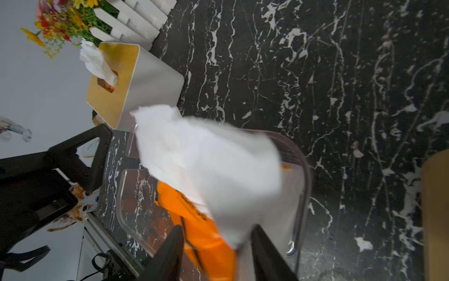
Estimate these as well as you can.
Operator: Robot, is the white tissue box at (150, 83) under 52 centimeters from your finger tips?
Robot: yes
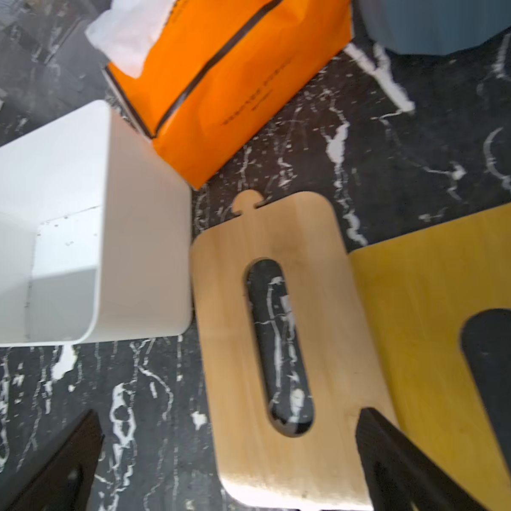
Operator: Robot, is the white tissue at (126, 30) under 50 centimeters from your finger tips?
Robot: yes
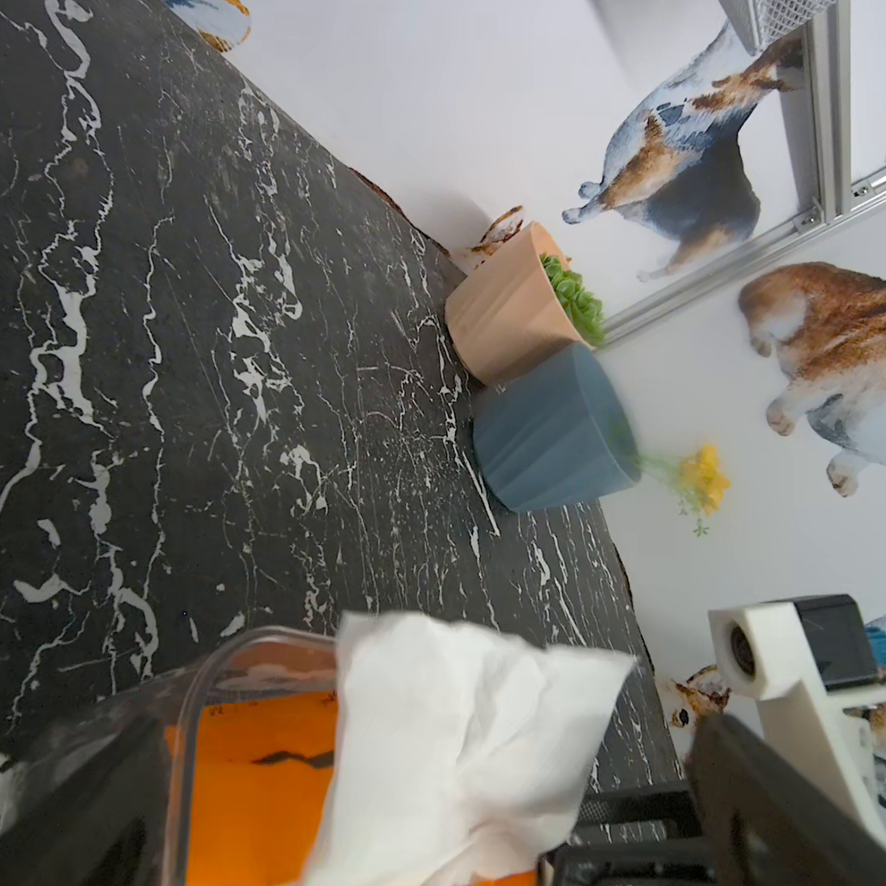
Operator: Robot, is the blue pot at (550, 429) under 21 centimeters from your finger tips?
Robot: no
